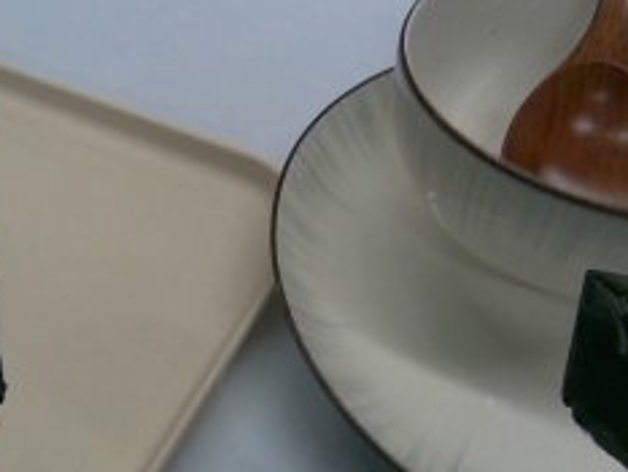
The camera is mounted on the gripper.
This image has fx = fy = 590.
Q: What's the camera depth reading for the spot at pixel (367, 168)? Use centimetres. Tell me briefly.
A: 22.0 cm.
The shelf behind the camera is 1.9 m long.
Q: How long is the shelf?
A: 1.9 m
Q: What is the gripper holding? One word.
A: Nothing
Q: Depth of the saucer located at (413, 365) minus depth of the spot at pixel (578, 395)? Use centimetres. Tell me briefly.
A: Approximately 8.9 cm.
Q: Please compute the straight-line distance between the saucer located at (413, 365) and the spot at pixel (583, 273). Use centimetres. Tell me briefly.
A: Close to 5.5 cm.
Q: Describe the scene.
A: A pale bowl with a dark rim sits on a matching plate, with a brown wooden spoon resting in the bowl. To the left is a beige tray, and the surface around them is a plain pale grey-blue. Dark gripper tips show at the left and right edges.
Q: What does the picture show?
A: It shows a dark-rimmed bowl holding a wooden spoon, on a matching plate beside a beige tray.
